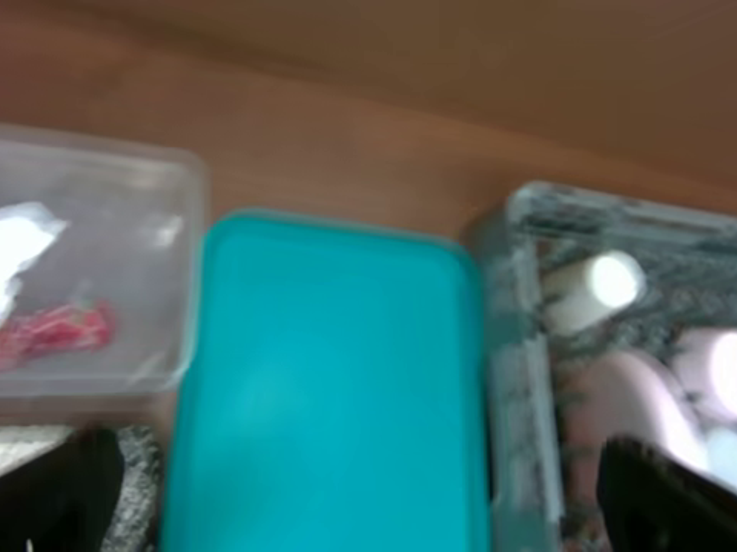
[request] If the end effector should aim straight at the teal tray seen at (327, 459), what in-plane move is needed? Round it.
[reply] left: 3 centimeters, down: 29 centimeters
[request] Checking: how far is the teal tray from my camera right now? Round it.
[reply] 48 centimeters
